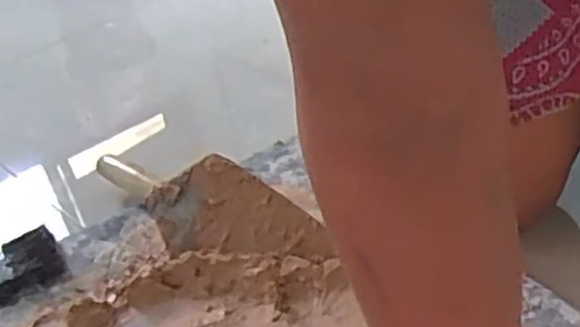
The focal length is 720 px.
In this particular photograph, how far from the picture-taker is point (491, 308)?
30.6cm

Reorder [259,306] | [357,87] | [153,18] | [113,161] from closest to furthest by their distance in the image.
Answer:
[357,87] < [259,306] < [113,161] < [153,18]

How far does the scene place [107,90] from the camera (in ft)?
6.555

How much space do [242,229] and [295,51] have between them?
0.368 metres

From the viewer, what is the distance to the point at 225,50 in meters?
2.030

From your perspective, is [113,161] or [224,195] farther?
[113,161]

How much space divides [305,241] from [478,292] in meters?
0.321

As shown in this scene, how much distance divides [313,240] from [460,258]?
0.332 m

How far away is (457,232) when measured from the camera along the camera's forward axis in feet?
0.912

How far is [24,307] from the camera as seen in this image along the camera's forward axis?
0.632 m

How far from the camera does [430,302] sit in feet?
0.956

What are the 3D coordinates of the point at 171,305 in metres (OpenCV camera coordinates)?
(-0.097, 0.117, 0.604)

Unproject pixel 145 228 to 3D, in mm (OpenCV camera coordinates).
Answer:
(-135, 62, 694)

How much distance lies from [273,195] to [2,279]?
0.248 m

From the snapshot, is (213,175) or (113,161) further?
(113,161)

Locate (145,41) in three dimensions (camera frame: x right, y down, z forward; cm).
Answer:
(-33.4, -28.3, 169.7)

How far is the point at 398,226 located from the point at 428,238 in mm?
12

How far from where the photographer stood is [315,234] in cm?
61.2

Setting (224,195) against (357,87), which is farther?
(224,195)

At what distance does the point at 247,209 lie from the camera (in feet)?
2.062

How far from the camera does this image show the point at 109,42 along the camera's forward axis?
62.54 inches

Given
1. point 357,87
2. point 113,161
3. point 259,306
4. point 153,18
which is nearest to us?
point 357,87

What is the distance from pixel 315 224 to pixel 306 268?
41 millimetres
